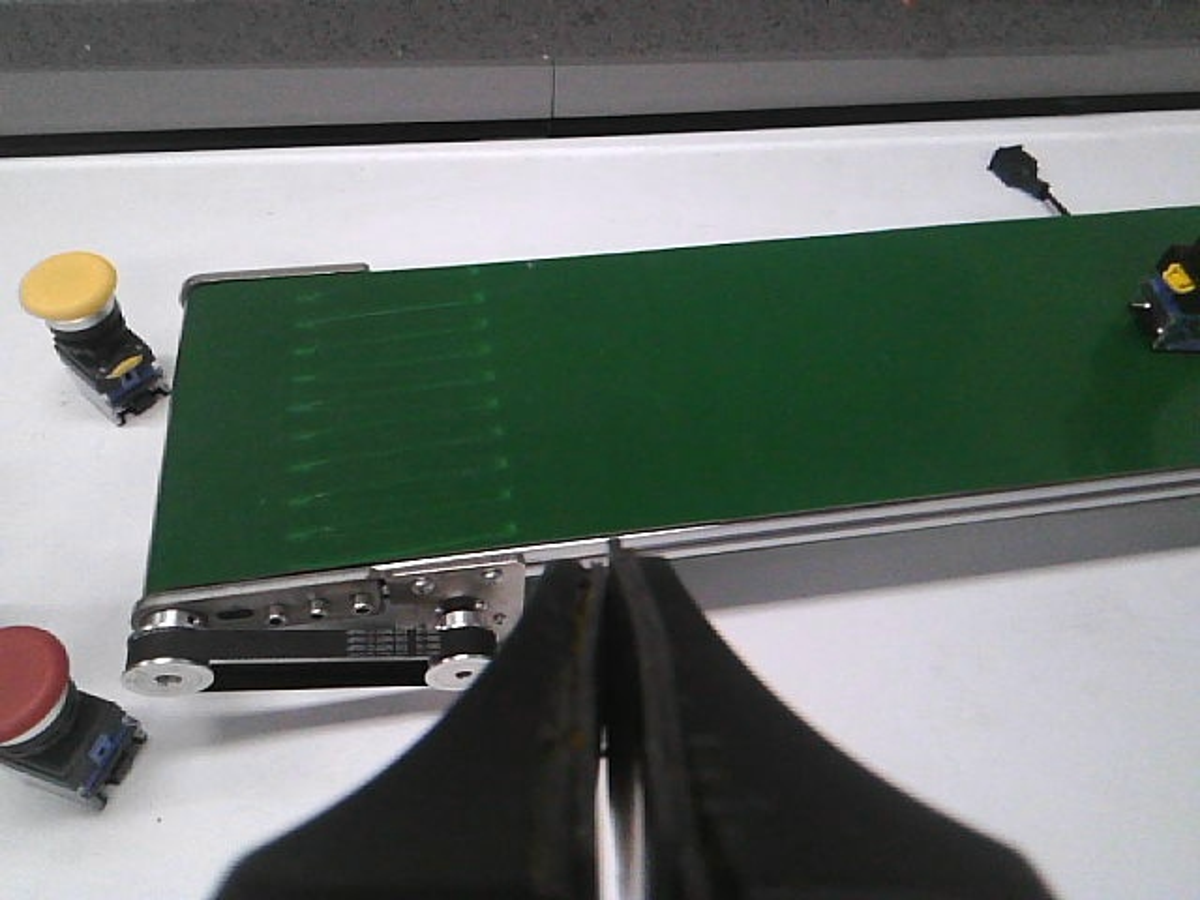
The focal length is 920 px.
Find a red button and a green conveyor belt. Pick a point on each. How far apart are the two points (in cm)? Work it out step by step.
Red button: at (34, 670), depth ≈ 28.8 cm
Green conveyor belt: at (368, 417), depth ≈ 36.1 cm
Gap in the image plane ≈ 11.5 cm
Depth gap = 36.1 − 28.8 = 7.3 cm
Straight-line distance = √(gap in the image plane² + depth gap²) = √(11.5² + 7.3²) = 13.6 cm
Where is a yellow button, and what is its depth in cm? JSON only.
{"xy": [68, 285], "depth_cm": 38.9}
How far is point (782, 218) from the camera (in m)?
0.552
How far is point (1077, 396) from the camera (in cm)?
38.4
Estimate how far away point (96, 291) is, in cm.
38.8
